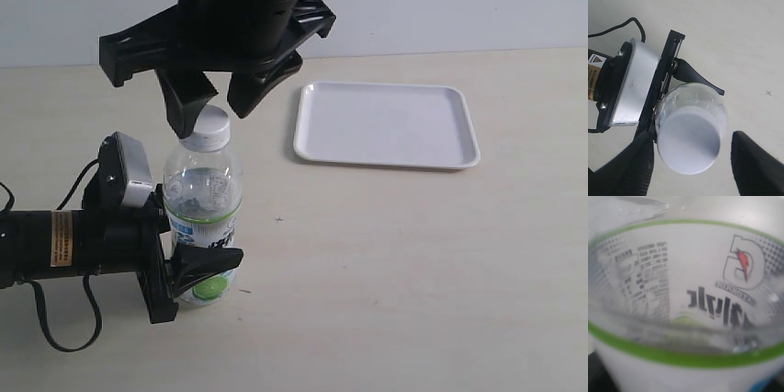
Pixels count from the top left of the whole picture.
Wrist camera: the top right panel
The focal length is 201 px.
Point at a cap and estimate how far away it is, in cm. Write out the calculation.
Position in the image: (689, 141)
Endpoints: (688, 106), (688, 173)
Apparent span = 173 - 106 = 67 px
Real span: about 4.1 cm
Depth = focal length * real span / apparent span = 201 * 4.1 / 67 = 12.3 cm
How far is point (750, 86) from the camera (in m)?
0.340
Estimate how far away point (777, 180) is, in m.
0.070
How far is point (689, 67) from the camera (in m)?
0.245
